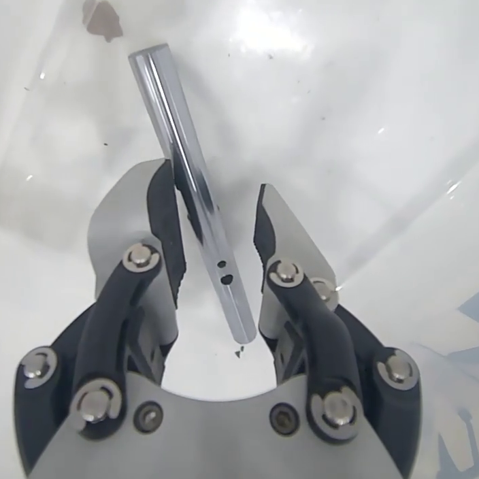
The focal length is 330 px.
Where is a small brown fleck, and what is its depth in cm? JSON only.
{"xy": [102, 21], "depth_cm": 10.5}
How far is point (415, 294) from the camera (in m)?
0.18
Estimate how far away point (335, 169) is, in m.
0.14
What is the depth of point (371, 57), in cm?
11.4
